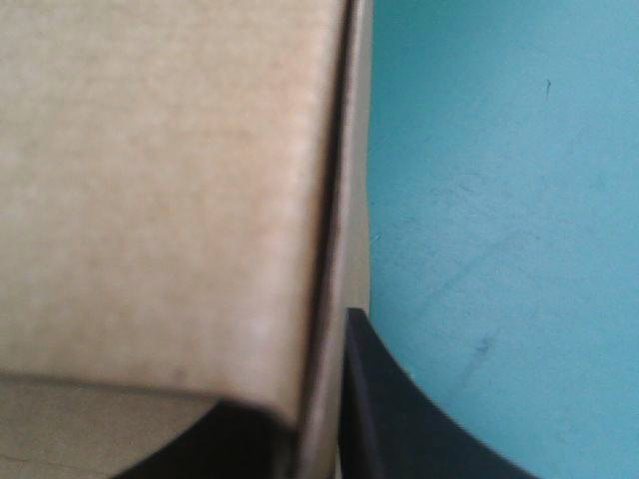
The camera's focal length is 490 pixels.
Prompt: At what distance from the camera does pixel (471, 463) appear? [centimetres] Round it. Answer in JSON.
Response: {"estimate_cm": 6}

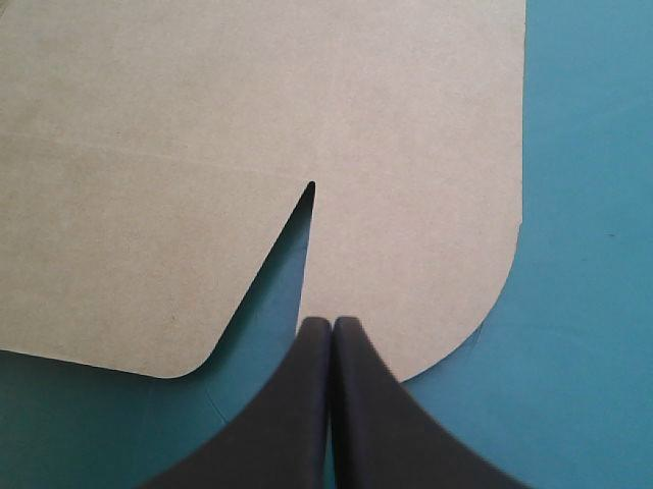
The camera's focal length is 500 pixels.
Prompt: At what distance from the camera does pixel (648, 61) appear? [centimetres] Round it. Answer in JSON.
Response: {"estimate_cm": 22}

